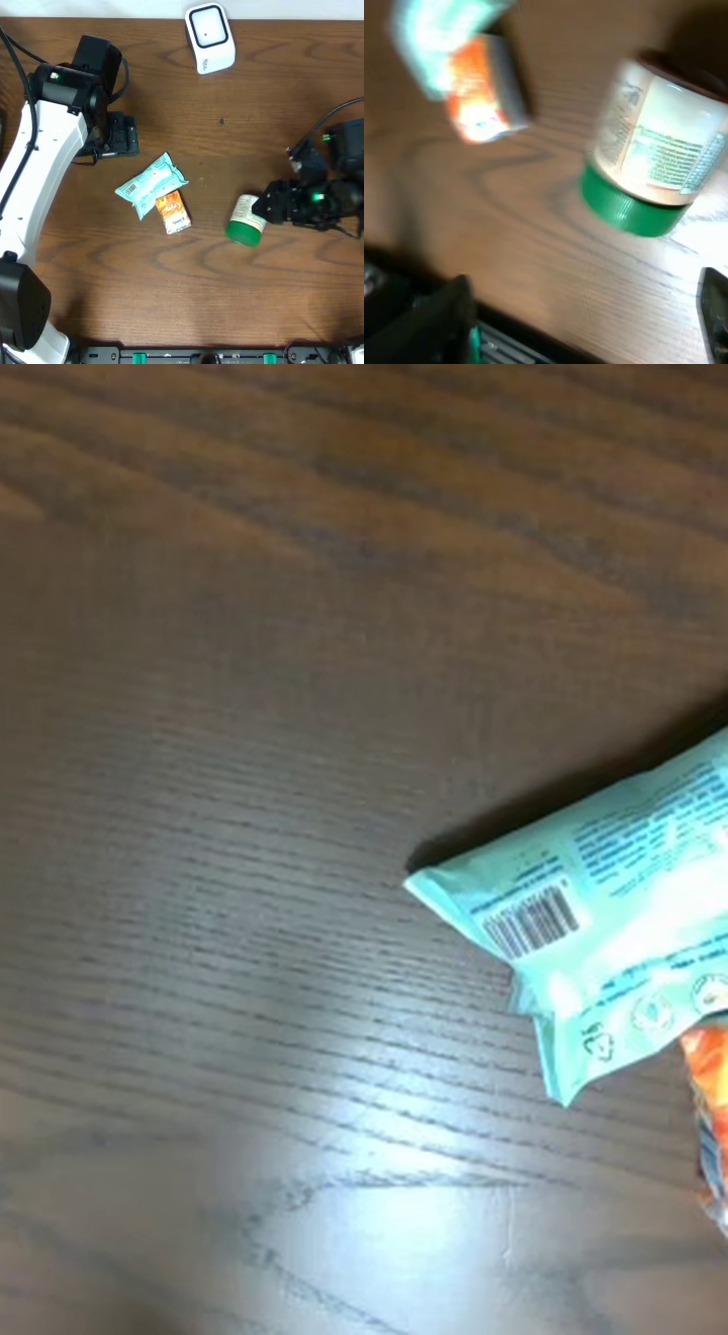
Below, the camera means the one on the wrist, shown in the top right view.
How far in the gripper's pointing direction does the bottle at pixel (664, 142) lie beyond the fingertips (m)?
The bottle at pixel (664, 142): 0.074m.
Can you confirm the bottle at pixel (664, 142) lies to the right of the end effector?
Yes.
